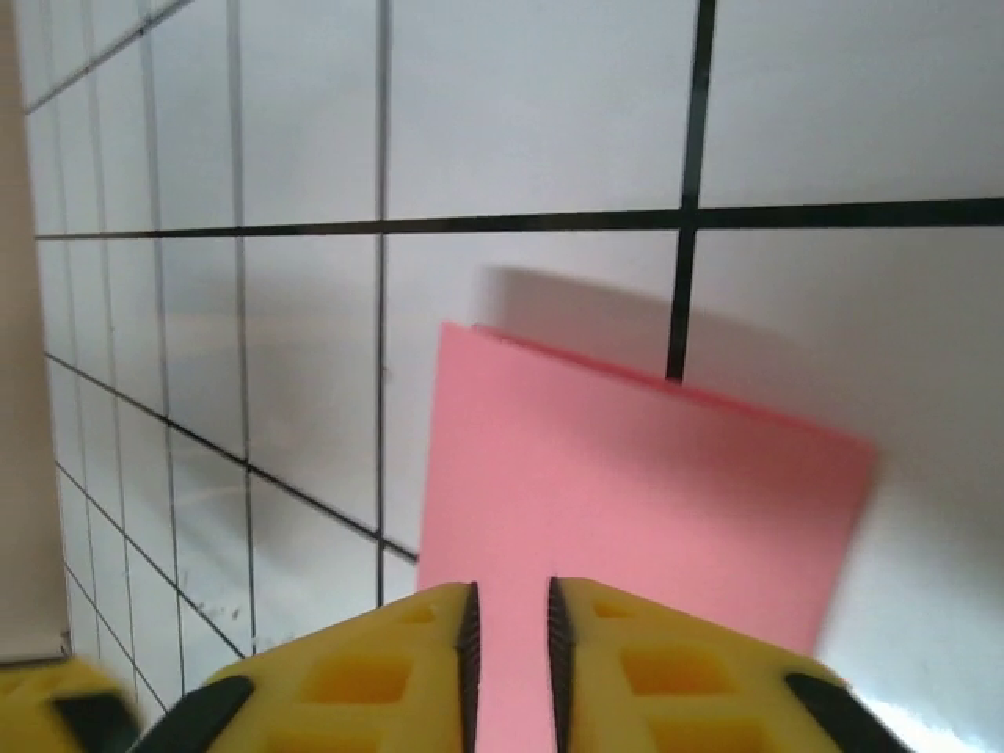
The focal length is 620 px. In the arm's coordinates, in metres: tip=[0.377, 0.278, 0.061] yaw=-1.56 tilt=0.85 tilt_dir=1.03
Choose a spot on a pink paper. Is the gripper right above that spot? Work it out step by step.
Pink paper: pixel (709, 505)
Going straight down, the gripper lands at: (675, 537)
Error right in the picture ~ 0.008 m
Error up in the picture ~ 0.008 m
Picture right, in the arm's axes = (cos(yaw), sin(yaw)) = (cos(-1.56), sin(-1.56)) = (0.011, -1.000)
Picture up, in the arm's axes = (-sin(yaw), cos(yaw)) = (1.000, 0.011)
Move = error right * picture right + error up * picture up = 0.008 * (0.011, -1.000) + 0.008 * (1.000, 0.011) = (0.008, -0.008) m
New position = tip + move = (0.377, 0.278) + (0.008, -0.008) = (0.385, 0.270) m
Length of the move = sqrt(0.008**2 + (-0.008)**2) = 0.011 m
Lined up (within 0.02 m)? 0.011 < 0.02, so yes
